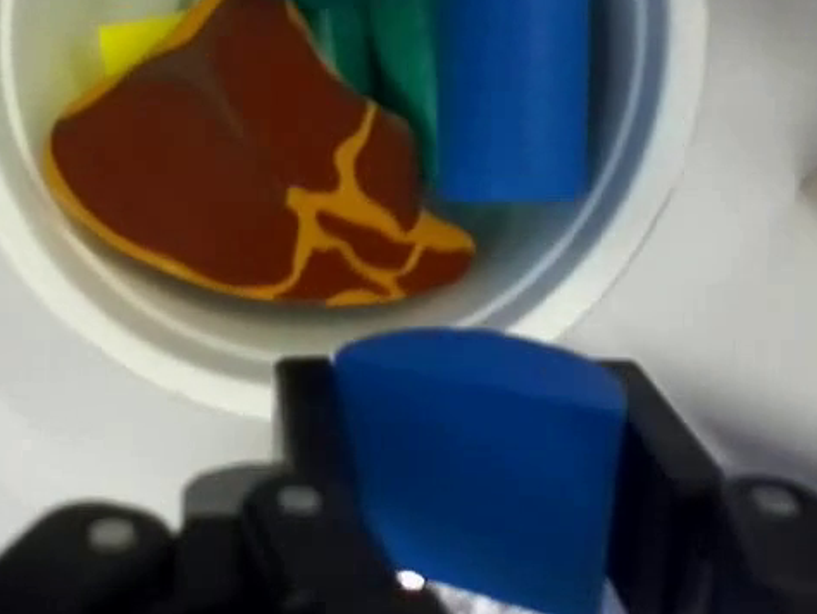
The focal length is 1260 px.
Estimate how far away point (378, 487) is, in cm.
15.9
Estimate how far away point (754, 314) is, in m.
0.315
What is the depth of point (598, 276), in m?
0.256
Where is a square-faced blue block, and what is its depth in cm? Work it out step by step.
Pixel: (480, 407)
Opposite edges: (455, 586), (486, 334)
Apparent size = sqrt((486 - 455)^2 + (586 - 334)^2) = 254 px
Physical size: about 3.3 cm
Distance from the camera = focal length * physical size / apparent size = 1260 * 3.3 / 254 = 16.4 cm
